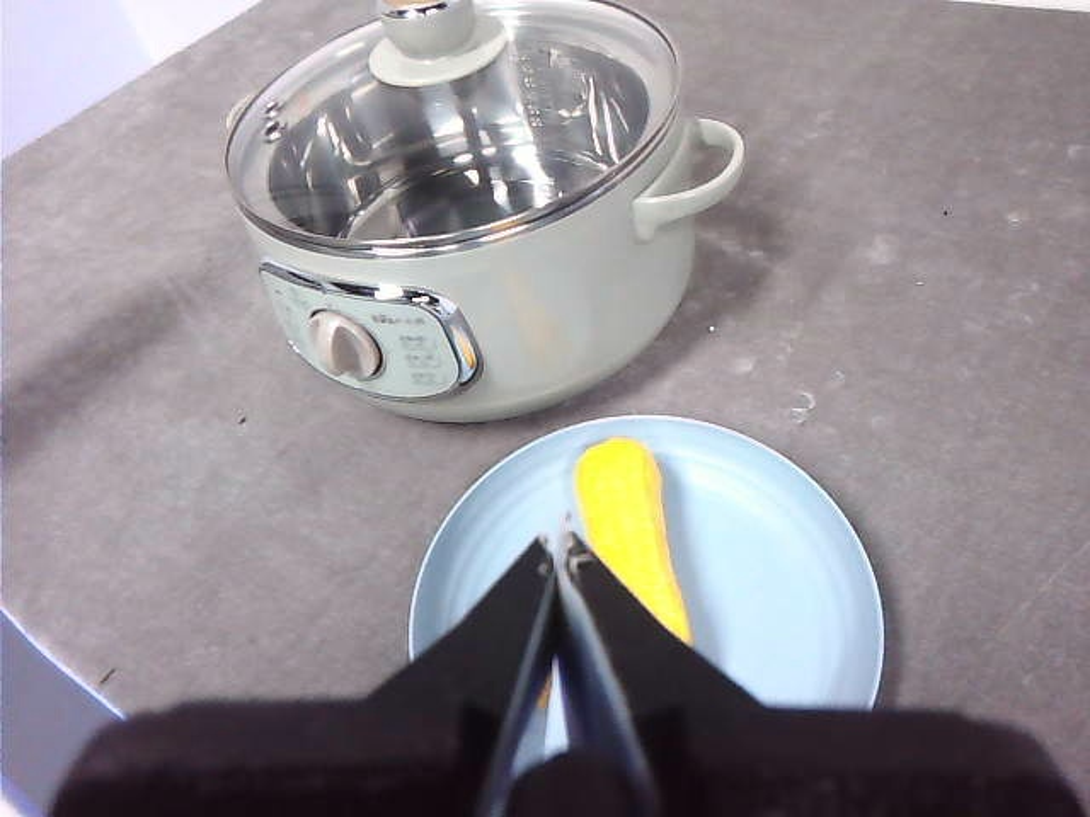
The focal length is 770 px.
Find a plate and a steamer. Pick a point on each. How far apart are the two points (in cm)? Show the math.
Plate: at (767, 581), depth ≈ 34.9 cm
Steamer: at (511, 325), depth ≈ 36.1 cm
Gap across the image ≈ 16.5 cm
Depth gap = 36.1 − 34.9 = 1.2 cm
Straight-line distance = √(gap across the image² + depth gap²) = √(16.5² + 1.2²) = 16.5 cm
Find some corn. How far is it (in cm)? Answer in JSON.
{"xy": [629, 528], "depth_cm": 33.7}
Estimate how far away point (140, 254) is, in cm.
60.1
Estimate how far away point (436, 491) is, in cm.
41.4
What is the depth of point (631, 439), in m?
0.371
